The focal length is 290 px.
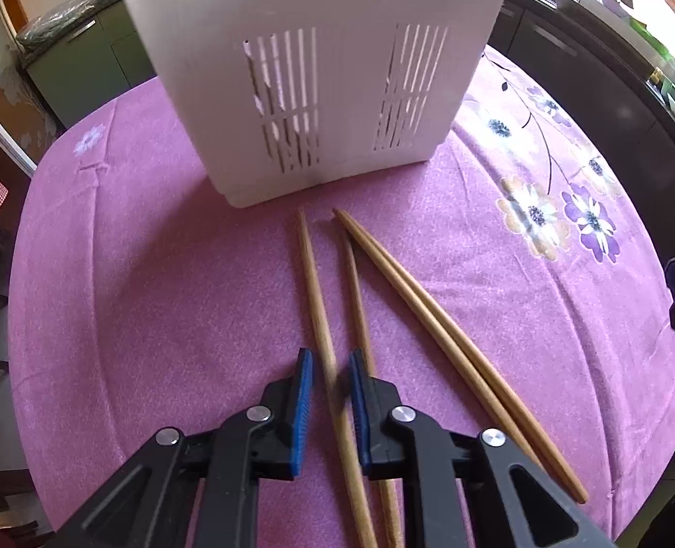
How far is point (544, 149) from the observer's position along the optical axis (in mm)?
191

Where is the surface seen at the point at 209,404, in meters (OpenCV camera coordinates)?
(-0.059, 0.060, 0.118)

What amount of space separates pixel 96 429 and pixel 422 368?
0.18 m

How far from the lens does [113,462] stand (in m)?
0.10

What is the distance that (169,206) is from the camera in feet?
0.51

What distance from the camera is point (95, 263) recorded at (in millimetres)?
141

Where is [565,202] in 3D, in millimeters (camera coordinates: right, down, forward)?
(175, -57, 170)

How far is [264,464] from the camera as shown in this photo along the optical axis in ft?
0.20

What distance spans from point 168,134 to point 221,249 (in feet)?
0.40

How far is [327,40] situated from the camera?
77 mm

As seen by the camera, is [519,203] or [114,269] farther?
[519,203]

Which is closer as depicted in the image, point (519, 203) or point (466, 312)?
point (466, 312)

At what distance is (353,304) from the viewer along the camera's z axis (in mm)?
137

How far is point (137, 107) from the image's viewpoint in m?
0.20

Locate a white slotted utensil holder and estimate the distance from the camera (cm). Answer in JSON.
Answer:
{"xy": [323, 83], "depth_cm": 9.6}

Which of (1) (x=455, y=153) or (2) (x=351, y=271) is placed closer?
(2) (x=351, y=271)

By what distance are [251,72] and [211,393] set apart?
13.4 cm

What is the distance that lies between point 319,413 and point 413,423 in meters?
0.06
